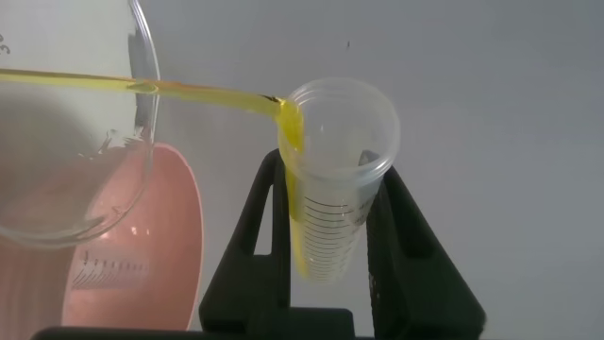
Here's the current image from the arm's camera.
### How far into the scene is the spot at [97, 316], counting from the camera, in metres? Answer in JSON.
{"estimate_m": 0.207}

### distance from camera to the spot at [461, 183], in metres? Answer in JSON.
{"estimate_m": 0.298}

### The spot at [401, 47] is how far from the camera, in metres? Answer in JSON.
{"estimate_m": 0.264}

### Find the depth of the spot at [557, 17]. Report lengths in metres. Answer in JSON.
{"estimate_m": 0.252}

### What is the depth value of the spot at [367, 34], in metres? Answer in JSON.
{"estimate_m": 0.261}

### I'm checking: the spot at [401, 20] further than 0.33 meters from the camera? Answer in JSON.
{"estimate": false}

